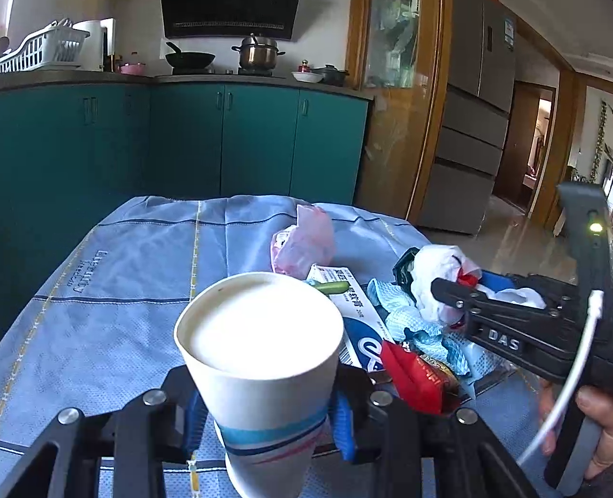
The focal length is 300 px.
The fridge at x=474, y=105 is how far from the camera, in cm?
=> 152.5 centimeters
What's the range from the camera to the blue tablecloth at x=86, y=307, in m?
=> 0.218 meters
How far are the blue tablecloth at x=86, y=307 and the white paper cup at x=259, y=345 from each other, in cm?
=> 23.7 centimeters
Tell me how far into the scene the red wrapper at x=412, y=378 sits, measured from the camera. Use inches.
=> 6.4 inches
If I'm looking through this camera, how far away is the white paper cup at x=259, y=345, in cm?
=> 8.3 centimeters
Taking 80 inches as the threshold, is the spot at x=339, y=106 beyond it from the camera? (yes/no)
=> no
